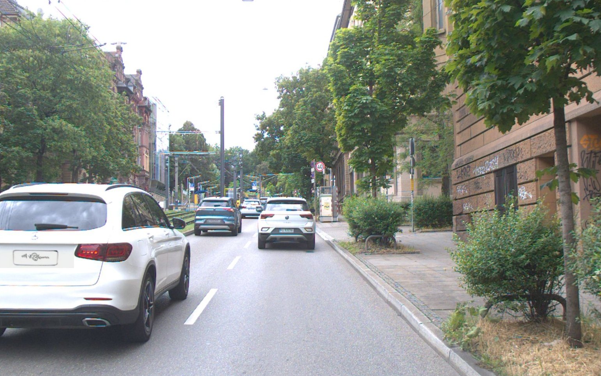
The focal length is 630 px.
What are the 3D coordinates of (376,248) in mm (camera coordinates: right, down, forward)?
(1916, 1440, 15834)

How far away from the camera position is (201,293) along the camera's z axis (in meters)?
10.1

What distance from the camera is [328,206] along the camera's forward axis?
37.8 metres

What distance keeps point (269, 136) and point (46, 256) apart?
57.3 metres

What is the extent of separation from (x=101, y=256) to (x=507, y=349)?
12.0 ft

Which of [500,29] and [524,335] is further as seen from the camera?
[524,335]

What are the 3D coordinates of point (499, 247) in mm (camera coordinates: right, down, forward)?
(1855, 525, 5853)

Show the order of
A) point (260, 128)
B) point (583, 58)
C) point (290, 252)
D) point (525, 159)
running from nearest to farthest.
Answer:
1. point (583, 58)
2. point (525, 159)
3. point (290, 252)
4. point (260, 128)

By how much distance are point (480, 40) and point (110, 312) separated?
385 cm

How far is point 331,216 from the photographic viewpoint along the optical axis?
3772 cm

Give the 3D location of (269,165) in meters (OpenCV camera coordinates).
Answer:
(-2.99, -2.10, 60.21)

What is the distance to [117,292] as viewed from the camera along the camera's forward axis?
552 cm

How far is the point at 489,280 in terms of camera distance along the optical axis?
6191 millimetres

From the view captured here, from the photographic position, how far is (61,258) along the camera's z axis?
17.2ft

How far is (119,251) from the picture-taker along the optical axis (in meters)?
5.69

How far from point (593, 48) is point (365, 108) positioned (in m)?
12.0

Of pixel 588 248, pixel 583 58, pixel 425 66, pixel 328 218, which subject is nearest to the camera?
pixel 588 248

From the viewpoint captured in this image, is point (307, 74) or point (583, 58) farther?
point (307, 74)

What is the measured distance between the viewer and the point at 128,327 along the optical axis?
5580 millimetres

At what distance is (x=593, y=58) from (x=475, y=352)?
272 cm

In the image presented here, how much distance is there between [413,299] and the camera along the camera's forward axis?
859 centimetres

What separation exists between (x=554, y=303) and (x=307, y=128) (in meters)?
34.6

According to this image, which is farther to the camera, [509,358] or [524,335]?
[524,335]
